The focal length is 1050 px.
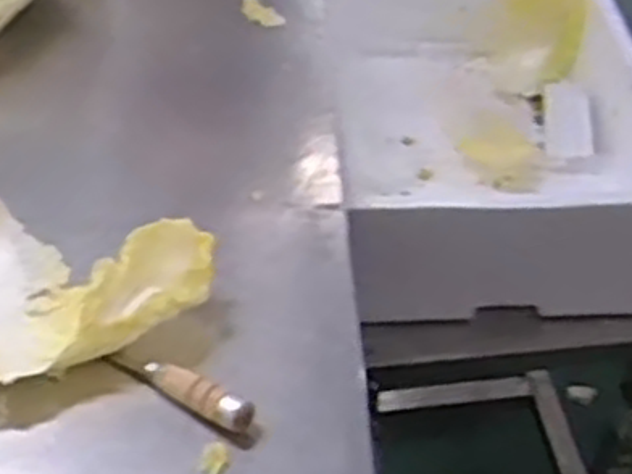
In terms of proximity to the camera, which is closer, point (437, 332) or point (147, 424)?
point (147, 424)

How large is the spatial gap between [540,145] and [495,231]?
38.3cm

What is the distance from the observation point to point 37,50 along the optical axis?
1.194m

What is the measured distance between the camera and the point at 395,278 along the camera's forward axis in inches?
45.84

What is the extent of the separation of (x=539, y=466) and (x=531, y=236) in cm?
61.4

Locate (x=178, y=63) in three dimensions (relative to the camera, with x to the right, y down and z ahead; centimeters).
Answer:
(-16.1, -20.3, 123.4)

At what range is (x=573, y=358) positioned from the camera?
1245 millimetres

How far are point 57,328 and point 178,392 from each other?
0.108 m

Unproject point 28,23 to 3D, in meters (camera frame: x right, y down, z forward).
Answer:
(-0.322, -0.240, 1.189)

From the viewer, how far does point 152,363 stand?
82.5cm

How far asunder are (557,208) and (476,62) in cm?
53.0

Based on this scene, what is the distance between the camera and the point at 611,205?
110.6cm

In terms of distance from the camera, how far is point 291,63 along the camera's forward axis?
1222mm

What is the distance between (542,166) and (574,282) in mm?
247

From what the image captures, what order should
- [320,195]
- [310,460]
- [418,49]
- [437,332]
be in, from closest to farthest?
1. [310,460]
2. [320,195]
3. [437,332]
4. [418,49]

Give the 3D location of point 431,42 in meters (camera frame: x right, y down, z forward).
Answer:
(0.175, -0.295, 1.574)

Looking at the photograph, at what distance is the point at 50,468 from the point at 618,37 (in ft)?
3.214

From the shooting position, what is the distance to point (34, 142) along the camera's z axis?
3.665 ft

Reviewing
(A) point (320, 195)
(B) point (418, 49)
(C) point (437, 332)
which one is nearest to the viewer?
(A) point (320, 195)

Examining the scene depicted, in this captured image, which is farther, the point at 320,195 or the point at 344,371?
the point at 320,195

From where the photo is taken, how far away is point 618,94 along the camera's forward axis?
1.366 meters

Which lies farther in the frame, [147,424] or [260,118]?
[260,118]

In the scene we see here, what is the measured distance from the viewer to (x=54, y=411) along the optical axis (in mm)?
812
